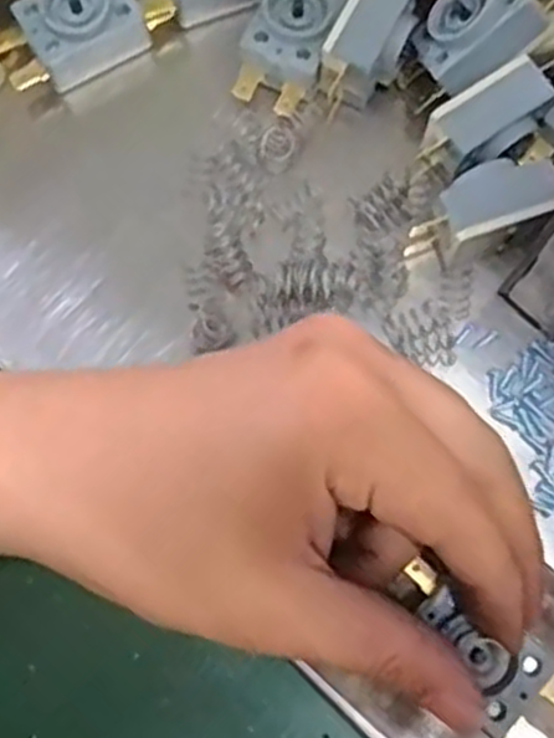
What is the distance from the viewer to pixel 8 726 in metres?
0.291

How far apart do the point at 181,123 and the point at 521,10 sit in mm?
113

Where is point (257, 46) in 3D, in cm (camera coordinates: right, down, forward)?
(-0.6, -10.4, 29.5)

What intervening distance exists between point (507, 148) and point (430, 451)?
0.124 metres

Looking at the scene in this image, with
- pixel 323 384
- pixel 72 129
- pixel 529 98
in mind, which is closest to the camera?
pixel 323 384

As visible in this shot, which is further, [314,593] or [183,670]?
[183,670]

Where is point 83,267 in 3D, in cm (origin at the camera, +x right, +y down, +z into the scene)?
(-6.2, -3.2, 29.5)

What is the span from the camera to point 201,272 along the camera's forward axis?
0.945 ft

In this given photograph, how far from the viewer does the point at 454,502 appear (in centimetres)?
20.2

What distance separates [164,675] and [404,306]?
14.0 centimetres

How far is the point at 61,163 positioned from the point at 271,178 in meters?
0.071

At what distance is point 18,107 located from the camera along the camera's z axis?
12.40 inches

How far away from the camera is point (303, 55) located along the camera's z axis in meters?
0.293

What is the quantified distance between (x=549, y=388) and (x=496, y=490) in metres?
0.073

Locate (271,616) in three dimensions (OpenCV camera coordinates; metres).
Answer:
(-0.001, 0.058, 0.214)

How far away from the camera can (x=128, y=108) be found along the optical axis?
0.315 m

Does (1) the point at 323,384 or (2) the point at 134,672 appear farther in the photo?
(2) the point at 134,672

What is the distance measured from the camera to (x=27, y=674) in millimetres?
294

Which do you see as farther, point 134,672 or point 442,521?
point 134,672

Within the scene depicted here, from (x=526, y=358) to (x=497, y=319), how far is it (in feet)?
0.050

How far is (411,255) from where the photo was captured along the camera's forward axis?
29.3 cm

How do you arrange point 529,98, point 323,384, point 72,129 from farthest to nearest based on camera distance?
point 72,129 → point 529,98 → point 323,384

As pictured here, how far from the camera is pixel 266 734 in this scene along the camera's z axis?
11.33 inches
